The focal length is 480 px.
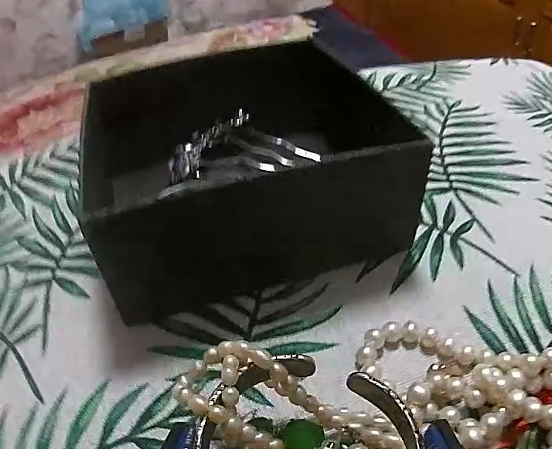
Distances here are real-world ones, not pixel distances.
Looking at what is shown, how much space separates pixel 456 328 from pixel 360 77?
0.122m

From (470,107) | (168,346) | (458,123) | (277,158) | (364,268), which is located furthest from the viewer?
(470,107)

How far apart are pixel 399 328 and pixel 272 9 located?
7.023 ft

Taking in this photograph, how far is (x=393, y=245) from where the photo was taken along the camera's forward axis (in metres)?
0.199

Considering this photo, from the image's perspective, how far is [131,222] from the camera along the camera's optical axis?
0.487 feet

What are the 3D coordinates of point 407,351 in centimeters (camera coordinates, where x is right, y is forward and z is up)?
(4.9, 16.6, -4.6)

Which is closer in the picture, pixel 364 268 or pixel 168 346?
pixel 168 346

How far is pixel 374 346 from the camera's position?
163mm

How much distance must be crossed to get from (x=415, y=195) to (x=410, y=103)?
159mm

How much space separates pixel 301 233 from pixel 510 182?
144 mm

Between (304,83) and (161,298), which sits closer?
(161,298)

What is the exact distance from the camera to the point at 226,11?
6.462 ft

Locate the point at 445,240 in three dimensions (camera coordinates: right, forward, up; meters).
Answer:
(0.078, 0.210, -0.006)

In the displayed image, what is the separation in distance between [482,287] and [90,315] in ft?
0.544

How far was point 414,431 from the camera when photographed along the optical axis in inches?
4.33

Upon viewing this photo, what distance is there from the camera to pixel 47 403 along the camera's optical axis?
155 millimetres

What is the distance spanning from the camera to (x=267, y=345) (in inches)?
6.73

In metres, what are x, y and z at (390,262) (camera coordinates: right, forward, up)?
(0.049, 0.201, -0.016)

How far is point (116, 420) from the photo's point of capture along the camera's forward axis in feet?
0.490

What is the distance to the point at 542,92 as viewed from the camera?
349 millimetres

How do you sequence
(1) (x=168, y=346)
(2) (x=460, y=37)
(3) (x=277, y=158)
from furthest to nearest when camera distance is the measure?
(2) (x=460, y=37) > (3) (x=277, y=158) > (1) (x=168, y=346)

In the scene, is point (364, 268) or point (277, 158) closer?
point (364, 268)

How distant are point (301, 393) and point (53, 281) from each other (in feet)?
0.439
